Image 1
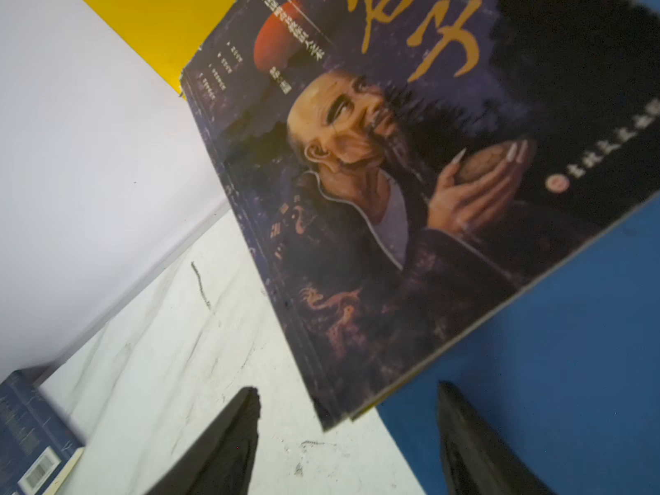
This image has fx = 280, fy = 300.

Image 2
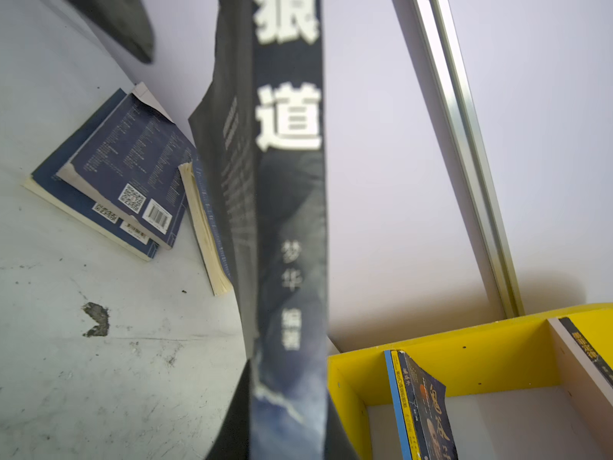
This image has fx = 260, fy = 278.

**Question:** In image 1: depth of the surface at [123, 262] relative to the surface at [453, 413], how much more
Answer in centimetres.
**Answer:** 30.6 cm behind.

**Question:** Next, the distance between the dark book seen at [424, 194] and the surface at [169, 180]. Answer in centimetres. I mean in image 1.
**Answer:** They're about 34.0 cm apart.

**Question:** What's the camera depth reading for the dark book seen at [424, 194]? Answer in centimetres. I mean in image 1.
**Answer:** Estimated at 8.8 cm.

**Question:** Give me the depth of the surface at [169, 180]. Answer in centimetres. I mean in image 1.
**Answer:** Depth: 34.1 cm.

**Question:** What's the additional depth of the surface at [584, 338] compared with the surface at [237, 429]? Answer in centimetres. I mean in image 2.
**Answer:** Estimated 37.9 cm.

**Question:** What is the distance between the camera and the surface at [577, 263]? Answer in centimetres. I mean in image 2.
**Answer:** Looks like 53.4 cm.

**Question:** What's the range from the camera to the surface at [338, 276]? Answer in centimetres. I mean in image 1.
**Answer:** I'd estimate 9.9 cm.

